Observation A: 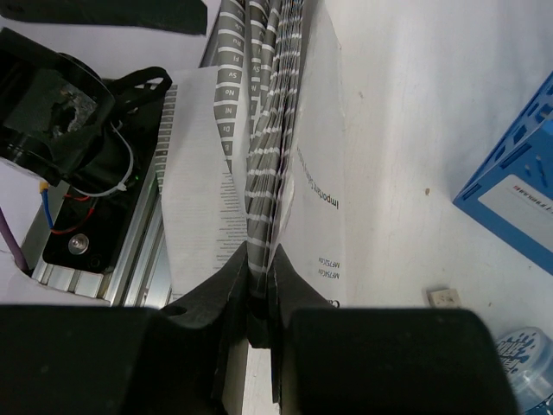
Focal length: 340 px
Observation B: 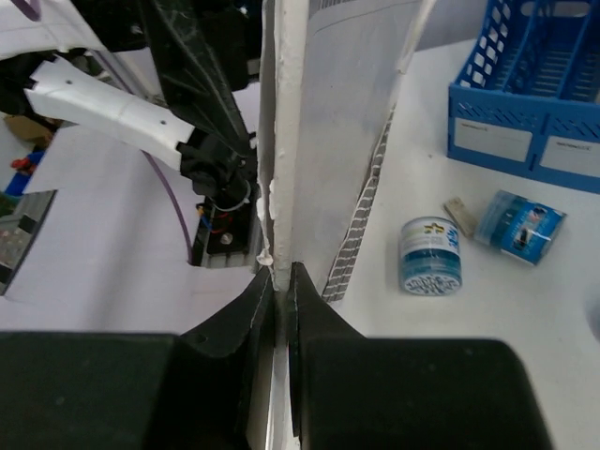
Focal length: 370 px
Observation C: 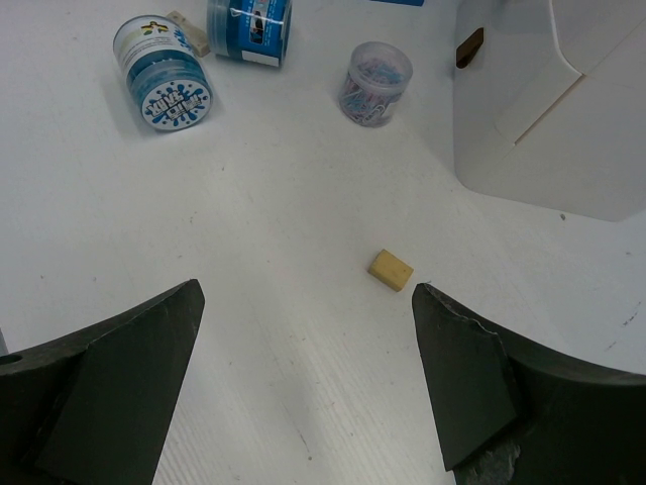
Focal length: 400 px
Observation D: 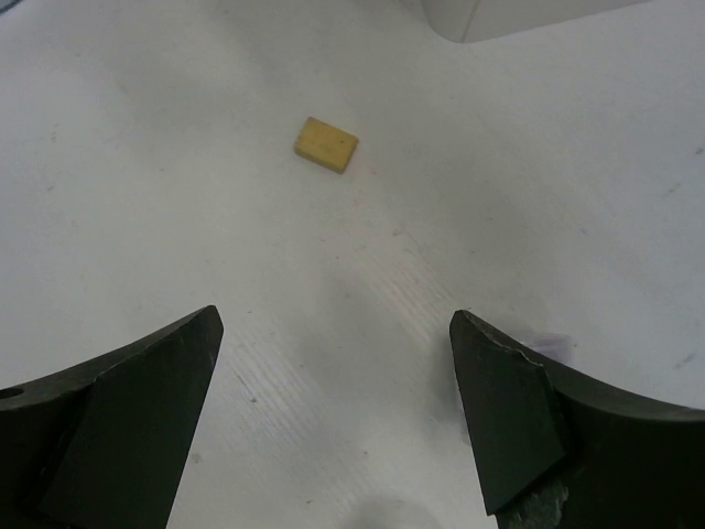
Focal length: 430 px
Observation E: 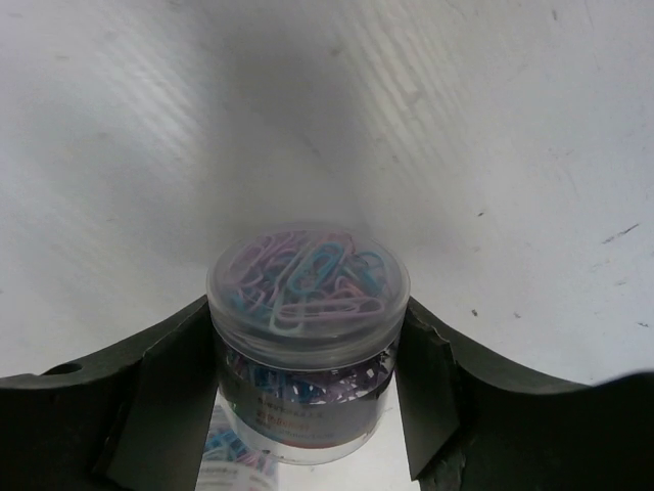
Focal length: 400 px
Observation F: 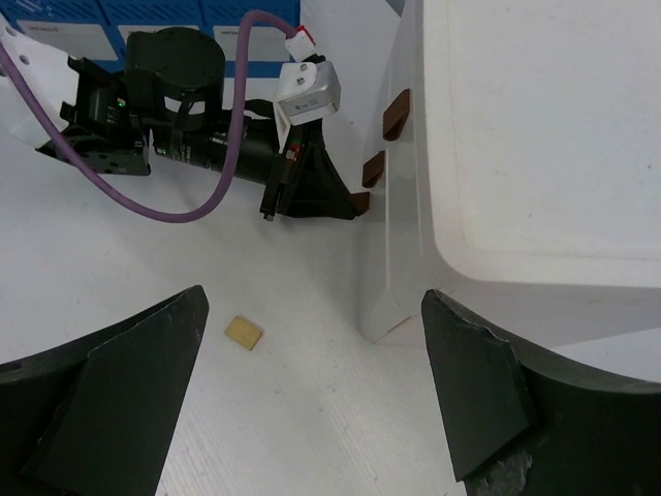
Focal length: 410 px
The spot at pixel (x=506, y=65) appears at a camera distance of 257 millimetres.
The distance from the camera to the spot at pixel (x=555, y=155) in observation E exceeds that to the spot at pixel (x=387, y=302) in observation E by 36 millimetres.
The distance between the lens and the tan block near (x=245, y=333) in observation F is 410 millimetres.
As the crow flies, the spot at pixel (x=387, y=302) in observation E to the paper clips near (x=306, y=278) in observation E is 25 millimetres.
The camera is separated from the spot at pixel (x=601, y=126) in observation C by 285 millimetres.
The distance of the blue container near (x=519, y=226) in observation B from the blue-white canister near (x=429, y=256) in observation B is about 97 millimetres.
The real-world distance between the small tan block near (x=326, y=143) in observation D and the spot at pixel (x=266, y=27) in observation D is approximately 93 millimetres.
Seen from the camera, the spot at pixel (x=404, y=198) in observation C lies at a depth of 374 millimetres.
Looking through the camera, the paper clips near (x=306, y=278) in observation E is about 121 millimetres away.
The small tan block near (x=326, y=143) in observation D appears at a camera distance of 255 millimetres.
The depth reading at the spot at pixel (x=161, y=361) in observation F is 112 millimetres.
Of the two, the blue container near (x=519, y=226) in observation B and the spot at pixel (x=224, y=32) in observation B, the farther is the blue container near (x=519, y=226) in observation B.
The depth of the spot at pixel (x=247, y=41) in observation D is 274 millimetres.
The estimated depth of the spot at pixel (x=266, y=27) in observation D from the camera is 274 millimetres.
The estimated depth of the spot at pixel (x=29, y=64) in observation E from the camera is 123 millimetres.
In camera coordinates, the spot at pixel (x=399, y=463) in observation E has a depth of 256 millimetres.
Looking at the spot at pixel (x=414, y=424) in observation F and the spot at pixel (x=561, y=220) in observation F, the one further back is the spot at pixel (x=414, y=424) in observation F.
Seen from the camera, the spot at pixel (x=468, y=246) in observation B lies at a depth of 446 millimetres.
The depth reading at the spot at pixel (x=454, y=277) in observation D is 260 millimetres.
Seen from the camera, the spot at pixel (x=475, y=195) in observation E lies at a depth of 159 millimetres.
